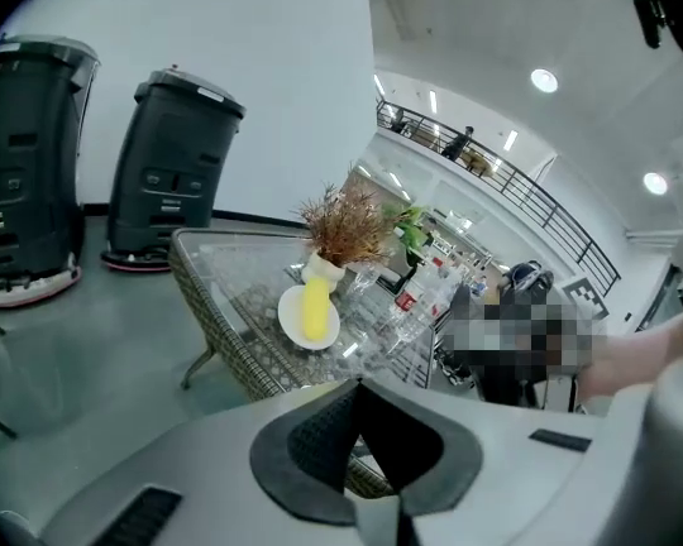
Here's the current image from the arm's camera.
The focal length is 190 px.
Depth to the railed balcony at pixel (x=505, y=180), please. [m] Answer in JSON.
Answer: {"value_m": 3.706}
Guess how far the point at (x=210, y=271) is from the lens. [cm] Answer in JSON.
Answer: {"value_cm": 33.1}
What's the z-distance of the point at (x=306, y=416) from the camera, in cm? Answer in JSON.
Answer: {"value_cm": 6.3}
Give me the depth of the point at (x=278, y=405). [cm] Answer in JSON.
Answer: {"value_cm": 7.0}
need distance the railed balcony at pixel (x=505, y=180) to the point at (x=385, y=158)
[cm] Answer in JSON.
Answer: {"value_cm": 326.6}
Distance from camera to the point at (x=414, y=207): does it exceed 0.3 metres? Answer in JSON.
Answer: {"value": true}
